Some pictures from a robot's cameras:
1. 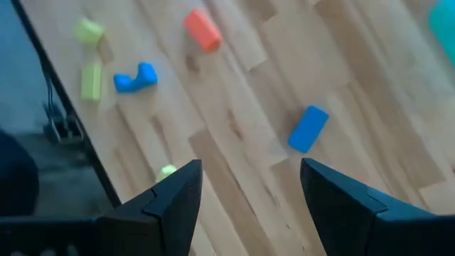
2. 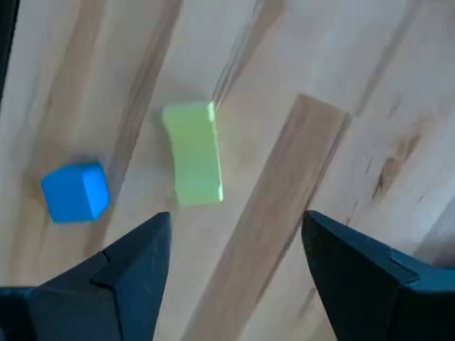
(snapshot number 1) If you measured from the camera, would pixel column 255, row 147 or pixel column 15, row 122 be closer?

pixel column 255, row 147

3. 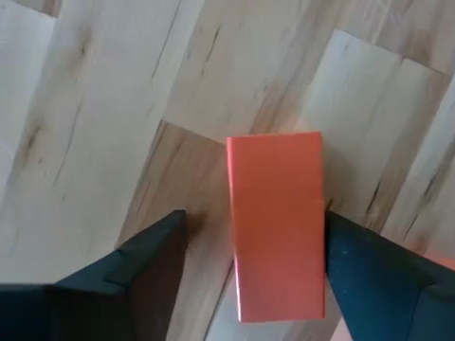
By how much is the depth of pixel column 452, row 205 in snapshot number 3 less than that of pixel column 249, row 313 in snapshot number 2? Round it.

6 inches

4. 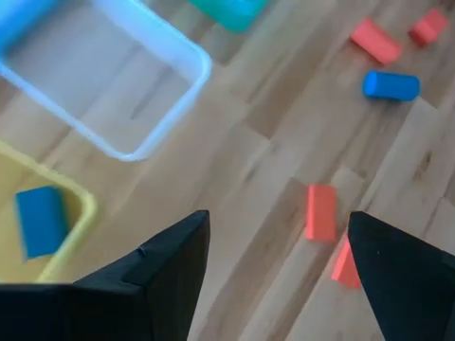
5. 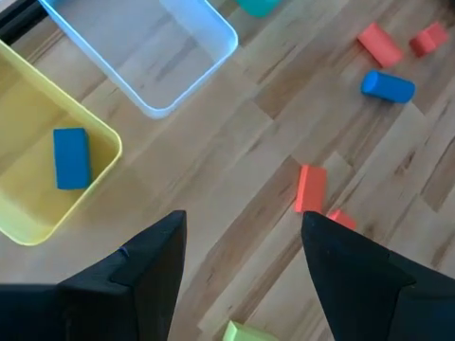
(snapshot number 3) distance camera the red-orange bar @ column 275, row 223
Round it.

around 4 inches

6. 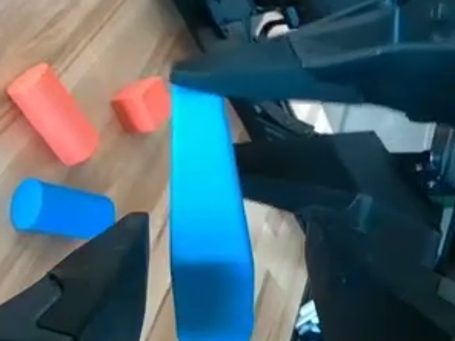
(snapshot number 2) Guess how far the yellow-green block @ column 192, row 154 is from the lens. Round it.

around 7 inches

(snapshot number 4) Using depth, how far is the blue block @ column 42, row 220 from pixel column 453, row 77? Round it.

around 20 inches

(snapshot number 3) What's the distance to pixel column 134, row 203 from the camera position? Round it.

around 4 inches

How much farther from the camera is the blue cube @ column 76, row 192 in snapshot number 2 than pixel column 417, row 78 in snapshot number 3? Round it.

3 inches

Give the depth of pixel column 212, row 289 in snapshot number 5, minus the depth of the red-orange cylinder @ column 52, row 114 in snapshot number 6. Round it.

2 inches

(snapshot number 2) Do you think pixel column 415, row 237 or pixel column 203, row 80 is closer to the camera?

pixel column 203, row 80

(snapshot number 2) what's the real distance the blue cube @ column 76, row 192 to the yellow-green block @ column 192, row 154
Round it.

around 3 inches

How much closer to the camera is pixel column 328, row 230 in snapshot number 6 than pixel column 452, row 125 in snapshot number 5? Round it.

14 inches

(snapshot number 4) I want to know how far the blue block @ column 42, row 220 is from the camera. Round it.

around 11 inches

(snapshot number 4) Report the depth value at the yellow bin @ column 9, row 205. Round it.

around 12 inches

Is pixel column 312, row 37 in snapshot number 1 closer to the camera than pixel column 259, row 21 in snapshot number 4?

yes

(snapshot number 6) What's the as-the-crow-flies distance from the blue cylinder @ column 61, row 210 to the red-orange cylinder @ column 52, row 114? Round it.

around 2 inches

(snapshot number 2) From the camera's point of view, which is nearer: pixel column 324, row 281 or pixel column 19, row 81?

pixel column 324, row 281

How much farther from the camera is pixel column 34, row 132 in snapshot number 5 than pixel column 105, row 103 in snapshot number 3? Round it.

9 inches

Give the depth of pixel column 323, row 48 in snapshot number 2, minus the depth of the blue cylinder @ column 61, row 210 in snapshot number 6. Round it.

-4 inches

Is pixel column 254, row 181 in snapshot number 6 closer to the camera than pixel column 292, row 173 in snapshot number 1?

yes

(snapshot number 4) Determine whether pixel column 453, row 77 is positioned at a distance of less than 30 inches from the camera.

yes

